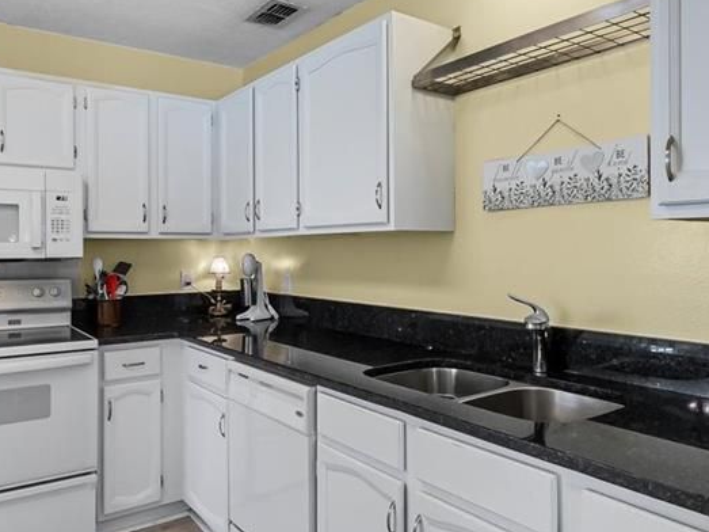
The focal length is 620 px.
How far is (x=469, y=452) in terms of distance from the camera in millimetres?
1461

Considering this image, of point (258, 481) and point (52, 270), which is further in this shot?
point (52, 270)

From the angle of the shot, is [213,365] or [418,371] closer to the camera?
[418,371]

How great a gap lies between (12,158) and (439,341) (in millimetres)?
2180

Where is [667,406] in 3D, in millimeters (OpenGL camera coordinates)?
(801, -356, -1573)

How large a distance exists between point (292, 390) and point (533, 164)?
44.0 inches

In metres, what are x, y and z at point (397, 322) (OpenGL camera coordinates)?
(0.19, -0.24, -2.72)

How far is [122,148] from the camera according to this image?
3313 mm

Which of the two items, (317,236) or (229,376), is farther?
(317,236)

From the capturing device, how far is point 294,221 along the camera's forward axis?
2.80 metres

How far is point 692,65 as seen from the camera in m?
1.32

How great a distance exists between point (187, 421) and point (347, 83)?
174 cm

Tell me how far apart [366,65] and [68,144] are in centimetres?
169

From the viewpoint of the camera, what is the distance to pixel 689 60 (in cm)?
132

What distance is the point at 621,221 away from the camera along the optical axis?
6.10 ft

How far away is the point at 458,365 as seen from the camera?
2220mm

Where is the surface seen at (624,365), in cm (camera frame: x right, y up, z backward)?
(80, -29, -183)

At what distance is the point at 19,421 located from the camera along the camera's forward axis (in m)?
2.64

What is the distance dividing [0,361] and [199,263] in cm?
146

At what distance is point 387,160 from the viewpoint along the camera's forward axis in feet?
7.42

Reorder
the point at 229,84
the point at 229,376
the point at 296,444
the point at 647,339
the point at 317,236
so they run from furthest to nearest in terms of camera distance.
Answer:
the point at 229,84
the point at 317,236
the point at 229,376
the point at 296,444
the point at 647,339

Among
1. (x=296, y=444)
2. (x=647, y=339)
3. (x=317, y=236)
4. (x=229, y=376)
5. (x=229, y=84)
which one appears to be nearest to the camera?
(x=647, y=339)

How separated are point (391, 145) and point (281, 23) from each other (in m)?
1.35
